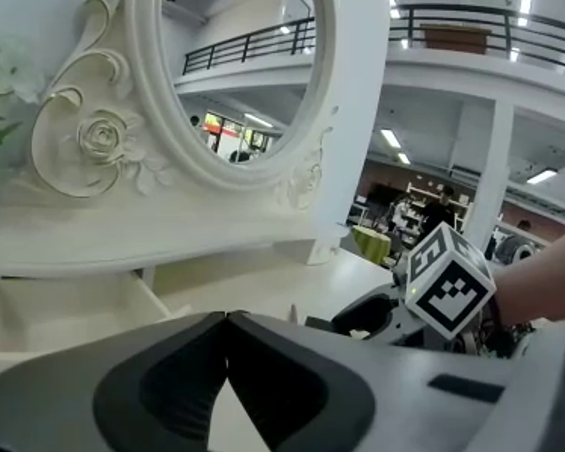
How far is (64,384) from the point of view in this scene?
0.038 metres

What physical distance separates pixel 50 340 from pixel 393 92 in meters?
3.918

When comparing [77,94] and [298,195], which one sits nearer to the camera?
[77,94]

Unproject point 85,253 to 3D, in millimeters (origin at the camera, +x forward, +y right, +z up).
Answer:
(153, -169, -29)

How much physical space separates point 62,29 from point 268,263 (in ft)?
1.752

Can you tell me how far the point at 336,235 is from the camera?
1.994 feet

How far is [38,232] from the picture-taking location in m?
0.142

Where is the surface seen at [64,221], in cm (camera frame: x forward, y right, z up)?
(17.8, -23.4, -0.1)

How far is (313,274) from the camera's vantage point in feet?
1.722

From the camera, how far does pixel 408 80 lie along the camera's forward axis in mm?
2516

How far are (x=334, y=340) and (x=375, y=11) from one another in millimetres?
1215

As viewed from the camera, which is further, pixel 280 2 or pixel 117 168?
pixel 280 2

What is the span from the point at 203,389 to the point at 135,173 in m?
0.282

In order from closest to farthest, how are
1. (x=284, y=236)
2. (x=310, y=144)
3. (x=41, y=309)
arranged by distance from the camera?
(x=41, y=309) < (x=284, y=236) < (x=310, y=144)

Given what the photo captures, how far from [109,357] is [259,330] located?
58 millimetres

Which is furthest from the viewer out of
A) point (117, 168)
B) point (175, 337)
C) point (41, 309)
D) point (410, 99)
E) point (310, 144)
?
point (410, 99)

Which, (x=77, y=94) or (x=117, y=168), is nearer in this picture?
(x=77, y=94)

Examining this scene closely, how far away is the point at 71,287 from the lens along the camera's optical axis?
0.154 meters

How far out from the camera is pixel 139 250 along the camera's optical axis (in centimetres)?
19.7

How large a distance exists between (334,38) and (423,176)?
621.6cm

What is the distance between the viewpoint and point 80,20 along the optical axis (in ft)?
0.441

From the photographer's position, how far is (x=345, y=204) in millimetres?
1084

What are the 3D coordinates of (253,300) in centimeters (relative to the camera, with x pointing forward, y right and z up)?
(34.9, -4.3, -11.6)
